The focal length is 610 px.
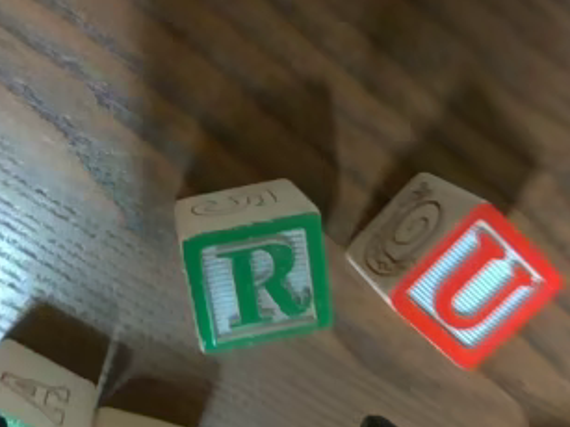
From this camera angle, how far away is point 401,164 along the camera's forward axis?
16.1 cm

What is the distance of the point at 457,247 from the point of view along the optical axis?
0.136 meters

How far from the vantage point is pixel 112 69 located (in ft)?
0.458

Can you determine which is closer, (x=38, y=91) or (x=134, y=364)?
(x=38, y=91)

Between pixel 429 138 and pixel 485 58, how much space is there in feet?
0.074

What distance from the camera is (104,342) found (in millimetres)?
158

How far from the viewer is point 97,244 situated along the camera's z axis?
0.492ft

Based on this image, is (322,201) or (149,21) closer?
(149,21)

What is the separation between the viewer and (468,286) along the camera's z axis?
0.458 ft

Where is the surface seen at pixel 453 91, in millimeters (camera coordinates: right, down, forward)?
(40, -30, 159)

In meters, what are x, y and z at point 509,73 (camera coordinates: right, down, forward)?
(0.054, -0.034, 0.161)

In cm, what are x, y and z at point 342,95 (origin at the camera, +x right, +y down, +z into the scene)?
(1.3, -2.9, 15.3)

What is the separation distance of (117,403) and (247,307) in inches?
2.40

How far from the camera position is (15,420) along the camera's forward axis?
0.415ft

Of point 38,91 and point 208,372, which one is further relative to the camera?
point 208,372

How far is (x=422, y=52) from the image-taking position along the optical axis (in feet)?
0.508

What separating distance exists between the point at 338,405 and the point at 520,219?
71mm

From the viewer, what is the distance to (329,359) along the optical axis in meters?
0.173

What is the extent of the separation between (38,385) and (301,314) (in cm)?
6.8

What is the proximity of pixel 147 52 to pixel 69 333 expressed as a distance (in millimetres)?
76
